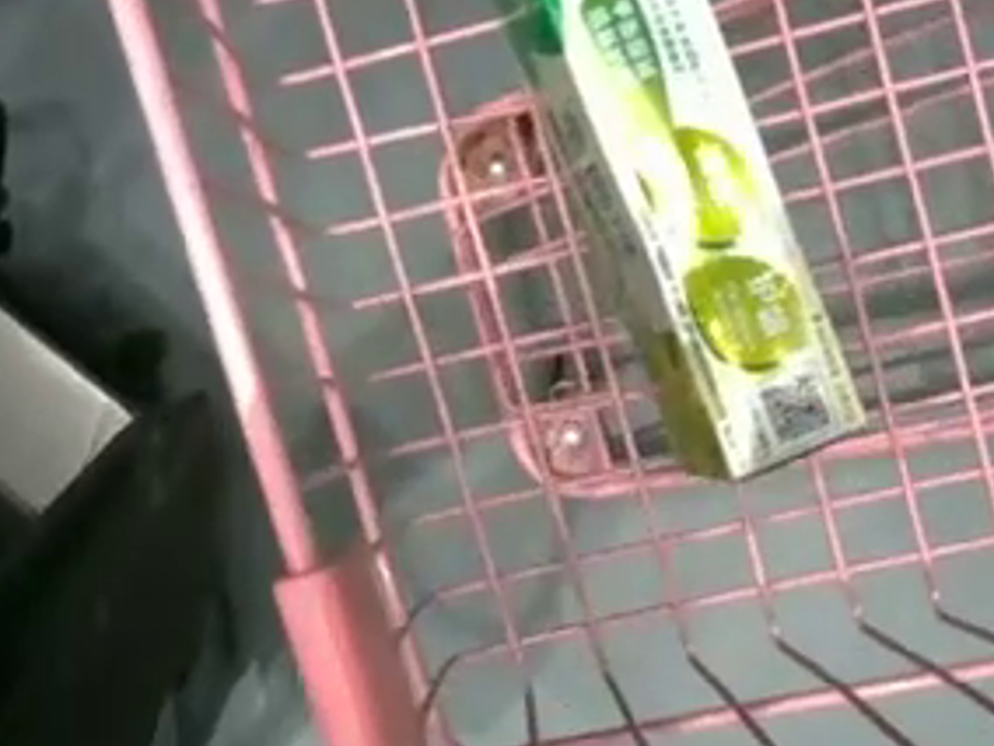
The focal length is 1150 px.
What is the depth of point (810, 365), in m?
0.32
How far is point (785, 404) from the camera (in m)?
0.32
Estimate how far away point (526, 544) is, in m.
0.94
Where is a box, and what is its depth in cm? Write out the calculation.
Location: (663, 159)
Edges: (575, 171), (746, 107)
Size in pixels = √((746 - 575)² + (171 - 107)²) = 183 px
Actual size ≈ 5.1 cm
Depth = focal length × actual size / size in pixels = 1150 × 5.1 / 183 = 32.0 cm
